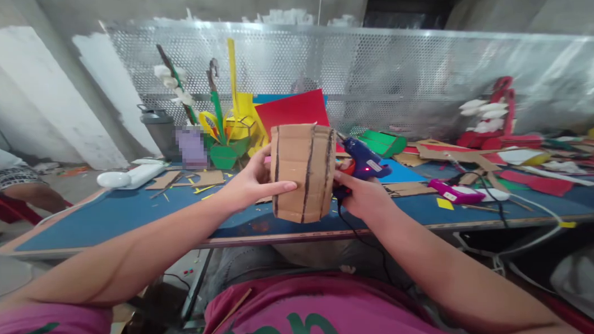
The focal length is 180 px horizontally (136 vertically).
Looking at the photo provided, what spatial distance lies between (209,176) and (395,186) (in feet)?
1.67

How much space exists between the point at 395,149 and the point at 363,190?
483 mm

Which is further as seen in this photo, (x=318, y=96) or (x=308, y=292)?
(x=318, y=96)

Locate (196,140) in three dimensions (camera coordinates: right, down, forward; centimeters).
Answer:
(-30.9, -10.6, 55.2)

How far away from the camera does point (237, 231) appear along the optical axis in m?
0.30

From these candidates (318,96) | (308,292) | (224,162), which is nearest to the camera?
(308,292)

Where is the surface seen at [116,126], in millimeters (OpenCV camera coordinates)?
(-1960, -571, 1924)

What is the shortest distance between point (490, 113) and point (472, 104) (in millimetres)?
80

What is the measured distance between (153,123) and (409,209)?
2.656 ft

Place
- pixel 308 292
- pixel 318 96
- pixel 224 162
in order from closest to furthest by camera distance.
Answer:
1. pixel 308 292
2. pixel 224 162
3. pixel 318 96

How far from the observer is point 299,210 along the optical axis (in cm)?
24.9

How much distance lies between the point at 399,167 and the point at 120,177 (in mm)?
787

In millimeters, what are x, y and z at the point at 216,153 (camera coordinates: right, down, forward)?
(-241, -50, 532)

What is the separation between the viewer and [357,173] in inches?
11.74

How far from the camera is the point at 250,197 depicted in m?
0.24

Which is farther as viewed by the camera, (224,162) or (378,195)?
(224,162)

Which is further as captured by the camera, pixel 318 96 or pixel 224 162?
pixel 318 96

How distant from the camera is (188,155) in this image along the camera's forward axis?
54.1cm

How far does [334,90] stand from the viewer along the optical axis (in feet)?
7.30

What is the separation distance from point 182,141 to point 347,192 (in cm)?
51.8

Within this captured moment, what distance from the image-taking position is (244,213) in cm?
34.8

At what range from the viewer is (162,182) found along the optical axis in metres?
0.46

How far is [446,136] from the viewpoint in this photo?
0.96m
